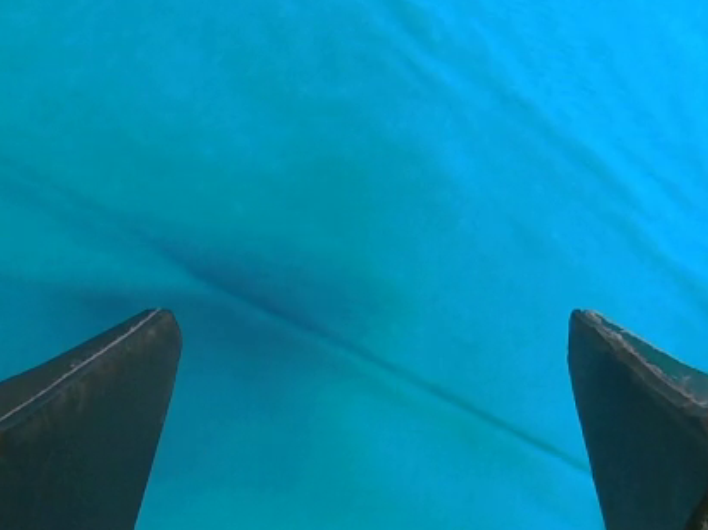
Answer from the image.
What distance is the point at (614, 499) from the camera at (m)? 0.118
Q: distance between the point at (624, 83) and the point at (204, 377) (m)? 0.172
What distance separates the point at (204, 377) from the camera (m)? 0.193
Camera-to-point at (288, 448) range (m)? 0.204
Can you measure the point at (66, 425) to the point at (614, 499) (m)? 0.091
